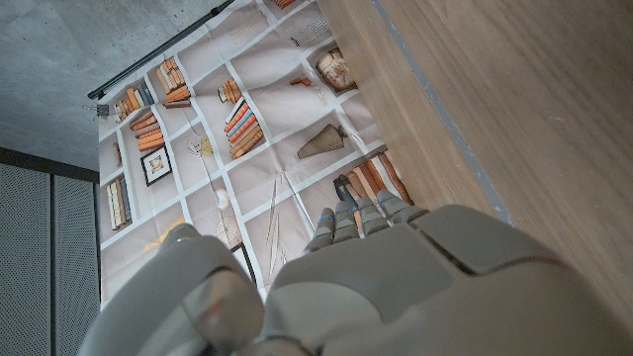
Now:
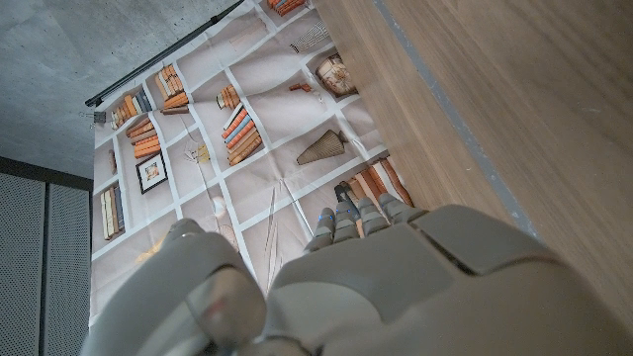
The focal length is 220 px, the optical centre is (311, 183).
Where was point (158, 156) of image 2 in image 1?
[162, 149]
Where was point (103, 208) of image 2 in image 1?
[109, 199]
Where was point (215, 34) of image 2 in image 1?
[215, 26]
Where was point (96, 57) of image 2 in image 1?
[97, 50]
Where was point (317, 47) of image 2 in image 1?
[318, 41]
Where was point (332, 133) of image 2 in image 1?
[332, 127]
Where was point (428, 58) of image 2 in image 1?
[422, 60]
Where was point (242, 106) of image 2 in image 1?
[244, 100]
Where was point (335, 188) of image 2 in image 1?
[334, 181]
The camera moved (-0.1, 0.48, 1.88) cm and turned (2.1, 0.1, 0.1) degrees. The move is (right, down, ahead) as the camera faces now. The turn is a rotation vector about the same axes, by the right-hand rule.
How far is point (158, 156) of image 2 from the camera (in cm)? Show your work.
Same point in image 1: (162, 149)
Lens distortion: small
Corrected for the turn = (162, 149) rotated by (-2.1, -0.1, -0.1) degrees = (162, 157)
Parallax in x = 162 − 158 = 4 px, too small to triangulate
Depth ≈ 68.3 cm
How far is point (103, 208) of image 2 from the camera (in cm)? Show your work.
Same point in image 1: (109, 199)
Lens distortion: small
Corrected for the turn = (109, 199) rotated by (-2.1, -0.1, -0.1) degrees = (108, 208)
Parallax in x = 108 − 103 = 5 px, too small to triangulate
Depth ≈ 67.5 cm
